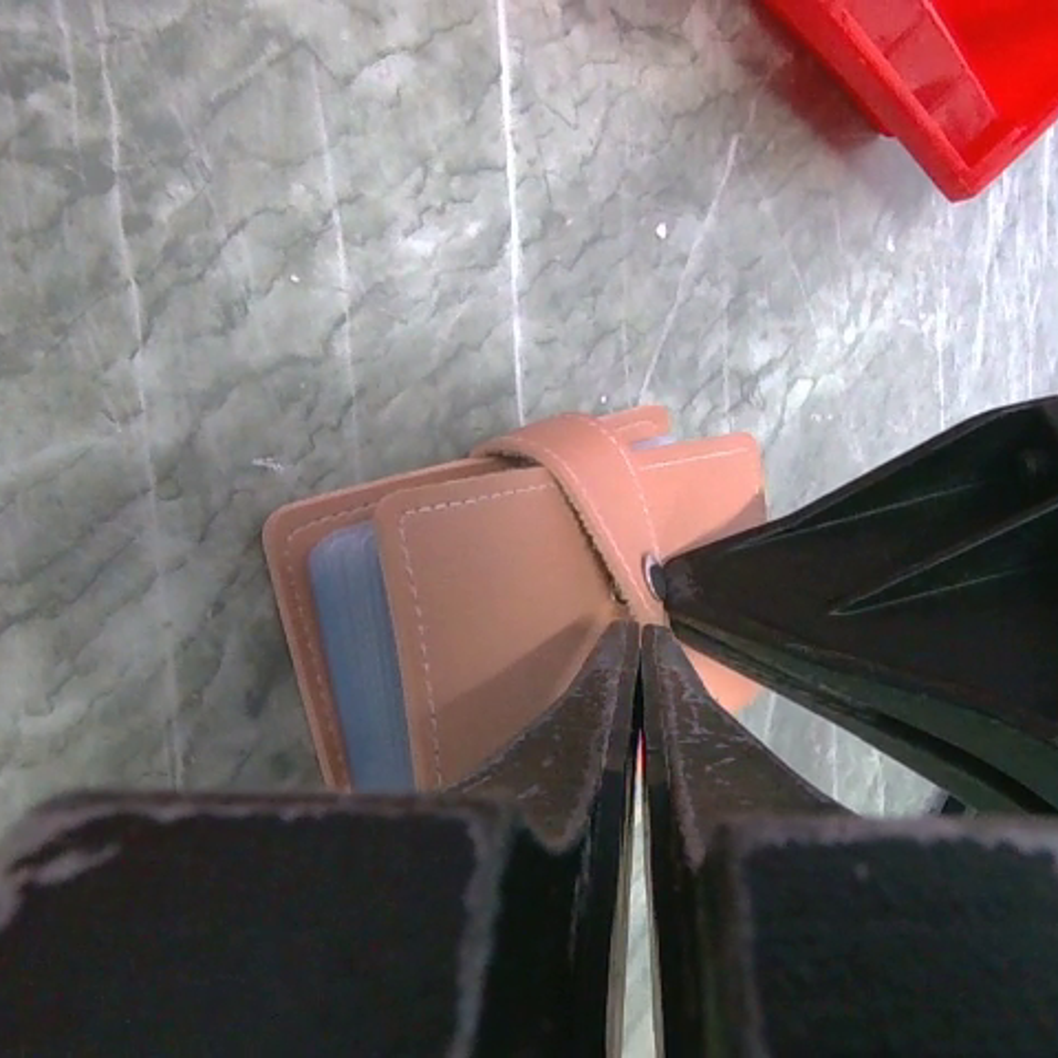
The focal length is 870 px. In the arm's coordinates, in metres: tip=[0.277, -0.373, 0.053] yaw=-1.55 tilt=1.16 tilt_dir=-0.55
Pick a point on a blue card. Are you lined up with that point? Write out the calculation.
Blue card: pixel (360, 662)
Going straight down, the gripper lands at: (493, 628)
Gap right in the picture ≈ -0.038 m
Gap up in the picture ≈ -0.002 m
Picture right, in the arm's axes = (cos(yaw), sin(yaw)) = (cos(-1.55), sin(-1.55)) = (0.021, -1.000)
Picture up, in the arm's axes = (-sin(yaw), cos(yaw)) = (1.000, 0.021)
Move = gap right × picture right + gap up × picture up = -0.038 × (0.021, -1.000) + (-0.002) × (1.000, 0.021) = (-0.003, 0.038) m
New position = tip + move = (0.277, -0.373) + (-0.003, 0.038) = (0.274, -0.335) m
Distance to move = √((-0.003)² + 0.038²) = 0.038 m
Lined up (within 0.02 m)? 0.038 ≥ 0.02, so no
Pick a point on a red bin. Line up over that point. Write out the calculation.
Red bin: pixel (948, 67)
Going straight down, the gripper lands at: (493, 628)
Gap right in the picture ≈ 0.127 m
Gap up in the picture ≈ 0.154 m
Picture right, in the arm's axes = (cos(yaw), sin(yaw)) = (cos(-1.55), sin(-1.55)) = (0.021, -1.000)
Picture up, in the arm's axes = (-sin(yaw), cos(yaw)) = (1.000, 0.021)
Move = gap right × picture right + gap up × picture up = 0.127 × (0.021, -1.000) + 0.154 × (1.000, 0.021) = (0.157, -0.124) m
New position = tip + move = (0.277, -0.373) + (0.157, -0.124) = (0.434, -0.497) m
Distance to move = √(0.157² + (-0.124)²) = 0.200 m
Lined up to begin with (within 0.02 m)? 0.200 ≥ 0.02, so no
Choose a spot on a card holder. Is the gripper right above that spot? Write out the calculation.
Card holder: pixel (521, 605)
Going straight down, the gripper lands at: (493, 628)
Gap right in the picture ≈ -0.017 m, ignoring height (the point only appears right of the landing spot because of the viewpoint)
Gap up in the picture ≈ 0.007 m
Picture right, in the arm's axes = (cos(yaw), sin(yaw)) = (cos(-1.55), sin(-1.55)) = (0.021, -1.000)
Picture up, in the arm's axes = (-sin(yaw), cos(yaw)) = (1.000, 0.021)
Move = gap right × picture right + gap up × picture up = -0.017 × (0.021, -1.000) + 0.007 × (1.000, 0.021) = (0.007, 0.017) m
New position = tip + move = (0.277, -0.373) + (0.007, 0.017) = (0.284, -0.356) m
Distance to move = √(0.007² + 0.017²) = 0.018 m
Lined up (within 0.02 m)? 0.018 < 0.02, so yes
